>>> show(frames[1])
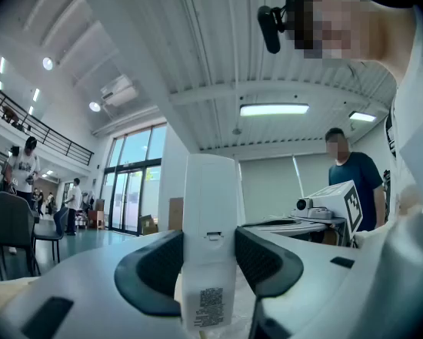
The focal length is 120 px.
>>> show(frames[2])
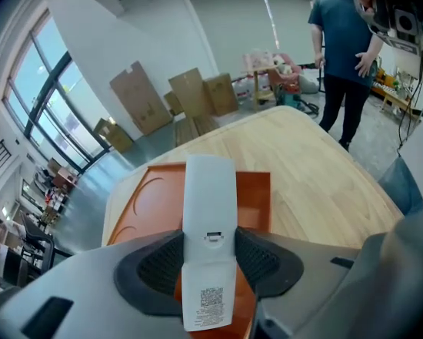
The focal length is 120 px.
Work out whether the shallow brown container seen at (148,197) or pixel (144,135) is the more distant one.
Pixel (144,135).
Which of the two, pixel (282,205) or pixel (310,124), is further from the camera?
Pixel (310,124).
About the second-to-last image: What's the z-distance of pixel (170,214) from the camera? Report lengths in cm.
298 cm.
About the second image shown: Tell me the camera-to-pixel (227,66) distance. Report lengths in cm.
202 cm.
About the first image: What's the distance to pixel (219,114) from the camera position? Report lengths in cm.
229 cm.
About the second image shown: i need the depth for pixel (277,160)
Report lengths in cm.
26 cm.
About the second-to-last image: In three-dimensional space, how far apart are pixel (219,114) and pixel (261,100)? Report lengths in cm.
86 cm.
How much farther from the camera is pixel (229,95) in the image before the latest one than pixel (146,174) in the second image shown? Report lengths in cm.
143 cm.
